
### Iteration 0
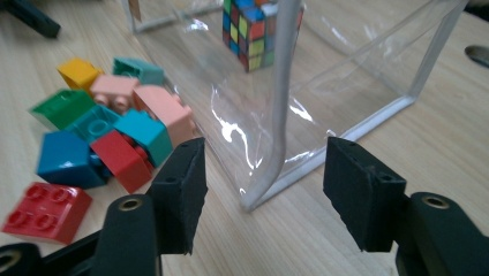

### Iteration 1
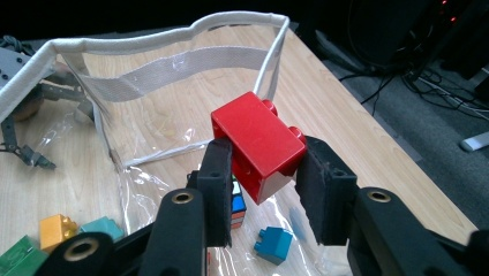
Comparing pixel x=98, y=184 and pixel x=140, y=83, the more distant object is pixel x=98, y=184.
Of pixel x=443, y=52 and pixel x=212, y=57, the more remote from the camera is pixel x=443, y=52.
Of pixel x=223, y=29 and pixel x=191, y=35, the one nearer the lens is pixel x=191, y=35.
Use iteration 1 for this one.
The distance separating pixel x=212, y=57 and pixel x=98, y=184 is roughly 217 mm.
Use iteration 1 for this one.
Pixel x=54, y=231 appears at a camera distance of 250 mm.
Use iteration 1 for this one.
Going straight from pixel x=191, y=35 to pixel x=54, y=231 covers 236 mm.
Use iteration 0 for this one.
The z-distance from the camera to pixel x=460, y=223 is 57 mm.
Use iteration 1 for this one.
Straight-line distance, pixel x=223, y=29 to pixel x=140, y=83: 399 mm.
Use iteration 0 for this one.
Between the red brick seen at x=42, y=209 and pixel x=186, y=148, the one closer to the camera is pixel x=186, y=148.
